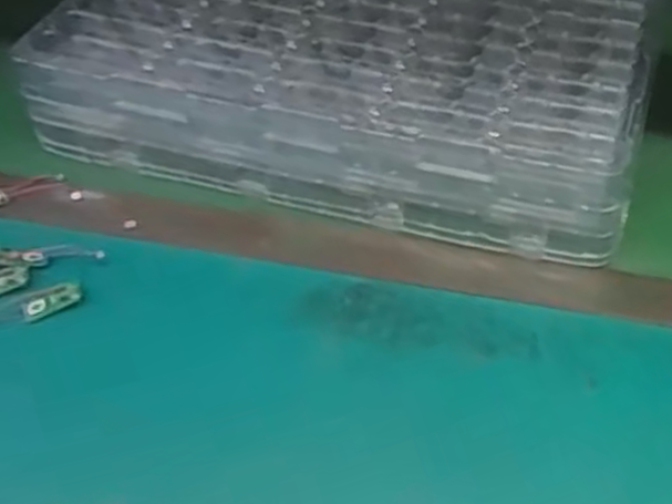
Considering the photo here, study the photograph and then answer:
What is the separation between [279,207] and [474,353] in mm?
187

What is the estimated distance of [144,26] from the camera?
66.1 cm

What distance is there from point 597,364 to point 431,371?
0.336 ft

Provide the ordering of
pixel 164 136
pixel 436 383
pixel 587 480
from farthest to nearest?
1. pixel 164 136
2. pixel 436 383
3. pixel 587 480

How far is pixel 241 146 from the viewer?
1.955 ft

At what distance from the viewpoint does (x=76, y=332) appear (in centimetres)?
55.5

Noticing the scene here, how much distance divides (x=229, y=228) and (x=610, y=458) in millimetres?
298

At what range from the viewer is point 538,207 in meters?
0.53

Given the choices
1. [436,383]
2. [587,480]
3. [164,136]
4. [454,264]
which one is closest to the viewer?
[587,480]

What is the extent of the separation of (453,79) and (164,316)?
257 mm

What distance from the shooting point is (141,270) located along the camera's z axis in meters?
0.58

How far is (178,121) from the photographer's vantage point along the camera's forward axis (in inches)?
23.77

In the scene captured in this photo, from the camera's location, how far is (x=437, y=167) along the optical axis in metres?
0.54

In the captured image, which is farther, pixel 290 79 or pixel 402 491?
pixel 290 79

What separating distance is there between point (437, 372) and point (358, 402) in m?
0.05

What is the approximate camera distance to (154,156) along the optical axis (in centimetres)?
62.9

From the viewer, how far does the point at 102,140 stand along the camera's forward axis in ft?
2.08

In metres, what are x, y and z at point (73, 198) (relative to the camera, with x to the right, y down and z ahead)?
(-0.180, -0.039, 0.632)

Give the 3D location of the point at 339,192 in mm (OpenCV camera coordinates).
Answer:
(4, -42, 587)

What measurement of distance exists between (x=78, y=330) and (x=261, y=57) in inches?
8.88

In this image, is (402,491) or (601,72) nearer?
(402,491)

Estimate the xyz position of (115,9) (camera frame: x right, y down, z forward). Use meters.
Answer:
(-0.163, -0.186, 0.670)
